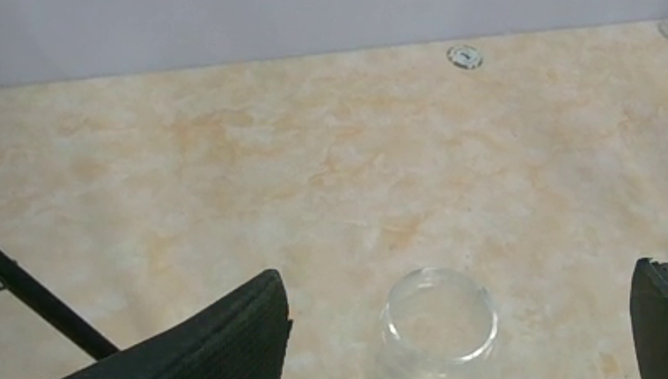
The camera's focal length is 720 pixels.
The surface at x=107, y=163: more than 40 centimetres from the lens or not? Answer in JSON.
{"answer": true}
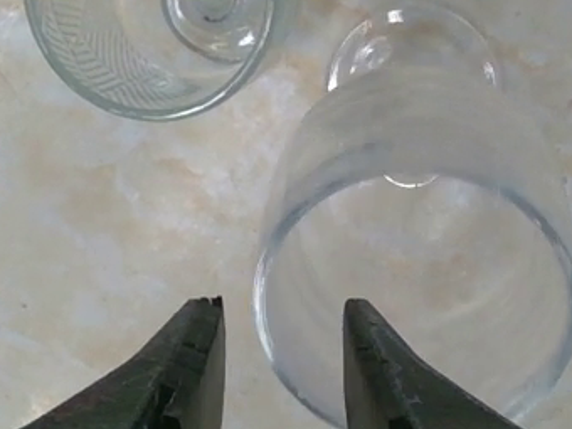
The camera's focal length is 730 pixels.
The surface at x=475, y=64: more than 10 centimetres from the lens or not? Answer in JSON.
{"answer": true}
